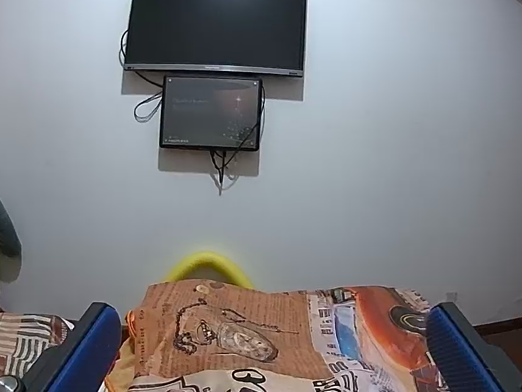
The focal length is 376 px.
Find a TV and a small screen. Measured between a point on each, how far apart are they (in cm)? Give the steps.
TV: pixel (215, 24), depth ≈ 138.0 cm
Small screen: pixel (210, 113), depth ≈ 142.2 cm
Offset in the image plane ≈ 36.6 cm
Depth offset = 142.2 − 138.0 = 4.2 cm
Distance = √(offset in the image plane² + depth offset²) = √(36.6² + 4.2²) = 36.8 cm
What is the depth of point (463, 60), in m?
1.614
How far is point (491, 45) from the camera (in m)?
1.626
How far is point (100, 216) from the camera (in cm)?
149.0
